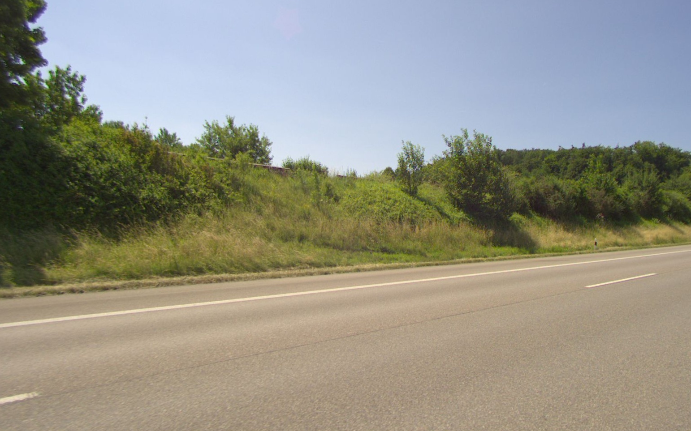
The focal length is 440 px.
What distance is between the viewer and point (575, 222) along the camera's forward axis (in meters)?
39.5

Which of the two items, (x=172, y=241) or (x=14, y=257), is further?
(x=172, y=241)

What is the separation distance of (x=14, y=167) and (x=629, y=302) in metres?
17.9

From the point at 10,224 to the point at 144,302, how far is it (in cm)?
856

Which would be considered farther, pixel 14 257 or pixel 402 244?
pixel 402 244

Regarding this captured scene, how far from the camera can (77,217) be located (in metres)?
15.3

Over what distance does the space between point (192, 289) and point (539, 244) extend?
88.4ft

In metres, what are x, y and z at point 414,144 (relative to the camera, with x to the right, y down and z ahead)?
(4.71, -4.68, 30.38)

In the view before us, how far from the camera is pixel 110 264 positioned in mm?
13331

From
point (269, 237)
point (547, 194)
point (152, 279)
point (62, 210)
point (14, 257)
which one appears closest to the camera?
point (152, 279)

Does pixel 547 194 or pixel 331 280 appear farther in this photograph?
pixel 547 194

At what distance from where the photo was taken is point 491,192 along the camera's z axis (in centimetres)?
3322

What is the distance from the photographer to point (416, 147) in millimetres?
30349

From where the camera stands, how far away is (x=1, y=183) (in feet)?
47.6

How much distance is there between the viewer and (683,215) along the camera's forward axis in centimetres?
7099

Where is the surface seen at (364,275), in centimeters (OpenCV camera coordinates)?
(62, 188, 1455)

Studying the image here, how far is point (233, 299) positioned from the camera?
31.2 ft

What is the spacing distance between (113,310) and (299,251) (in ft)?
35.3

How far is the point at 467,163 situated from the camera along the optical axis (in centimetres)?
3220

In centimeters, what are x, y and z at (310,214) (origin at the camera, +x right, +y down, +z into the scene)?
(-174, -6, 2220)

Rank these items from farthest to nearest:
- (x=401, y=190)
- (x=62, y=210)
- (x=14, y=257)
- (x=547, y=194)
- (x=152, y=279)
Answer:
1. (x=547, y=194)
2. (x=401, y=190)
3. (x=62, y=210)
4. (x=14, y=257)
5. (x=152, y=279)

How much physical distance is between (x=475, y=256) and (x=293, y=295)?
16727 mm

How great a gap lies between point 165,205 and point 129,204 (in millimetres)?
1425
